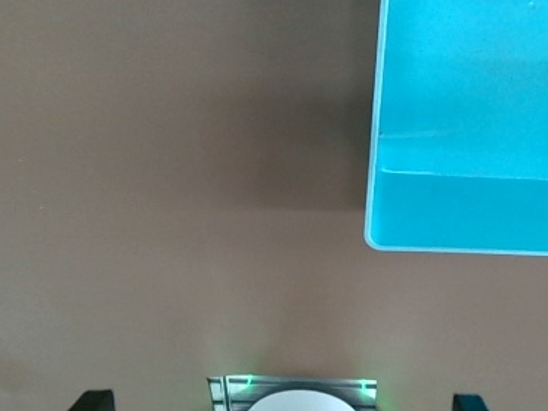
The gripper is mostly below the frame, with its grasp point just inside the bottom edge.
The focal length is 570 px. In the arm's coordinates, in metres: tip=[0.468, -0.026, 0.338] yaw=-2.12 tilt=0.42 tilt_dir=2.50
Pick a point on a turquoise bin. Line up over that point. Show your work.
Turquoise bin: pixel (522, 235)
Going straight down, the gripper lands at: (325, 57)
Gap right in the picture ≈ 0.151 m
Gap up in the picture ≈ -0.113 m
Picture right, in the arm's axes = (cos(yaw), sin(yaw)) = (cos(-2.12), sin(-2.12)) = (-0.522, -0.853)
Picture up, in the arm's axes = (-sin(yaw), cos(yaw)) = (0.853, -0.522)
Move = gap right × picture right + gap up × picture up = 0.151 × (-0.522, -0.853) + (-0.113) × (0.853, -0.522) = (-0.175, -0.070) m
Target = tip + move = (0.468, -0.026) + (-0.175, -0.070) = (0.293, -0.096) m
Length of the move = √((-0.175)² + (-0.070)²) = 0.188 m
Already lined up (within 0.02 m)? 0.188 ≥ 0.02, so no
